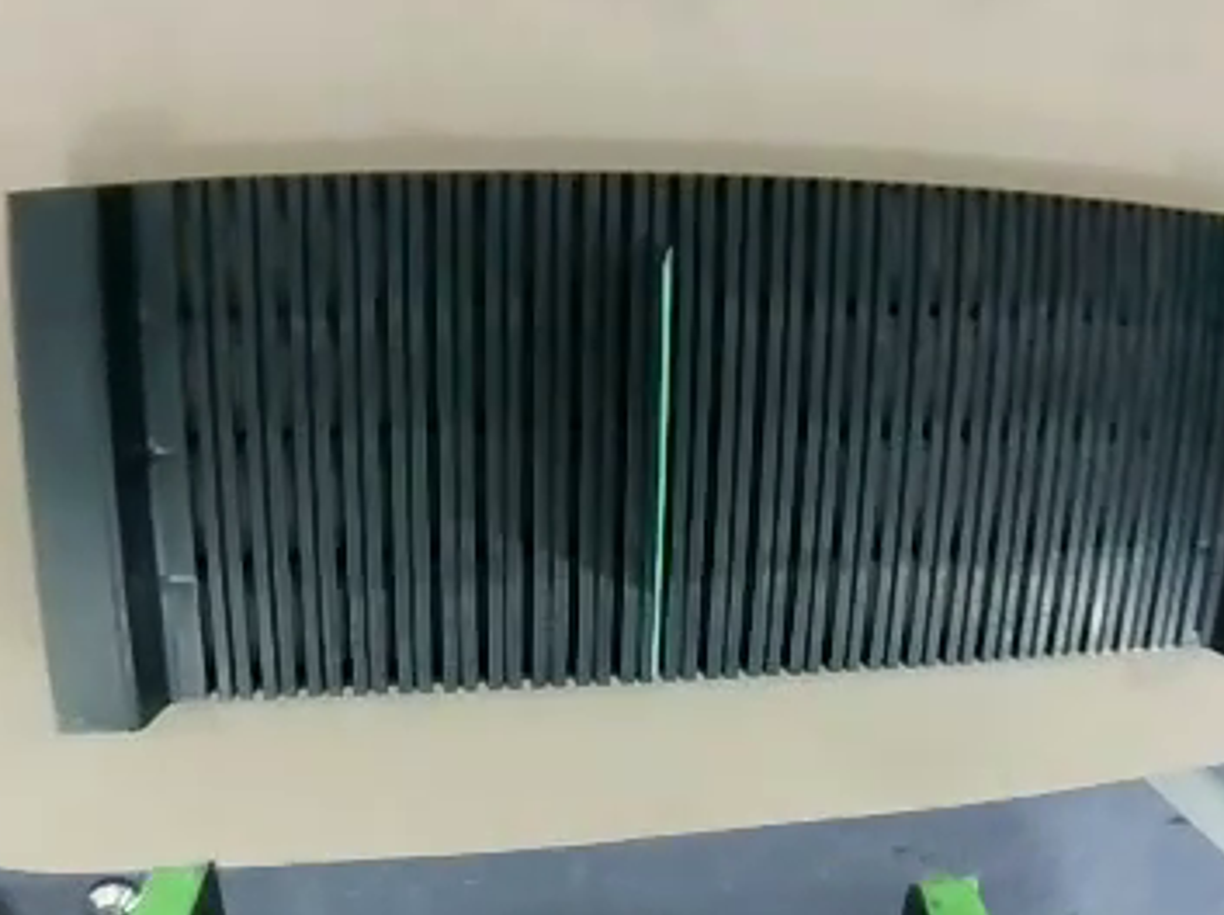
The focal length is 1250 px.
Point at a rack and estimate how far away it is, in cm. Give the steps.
Position in the image: (299, 434)
Edges: (670, 175), (703, 677)
Size in the image = √((703 − 670)² + (677 − 175)²) = 503 px
Actual size ≈ 17.7 cm
Depth = focal length × actual size ÷ size in the image = 1250 × 17.7 ÷ 503 = 44.0 cm
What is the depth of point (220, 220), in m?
0.379
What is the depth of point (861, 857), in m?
1.584
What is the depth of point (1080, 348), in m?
0.430
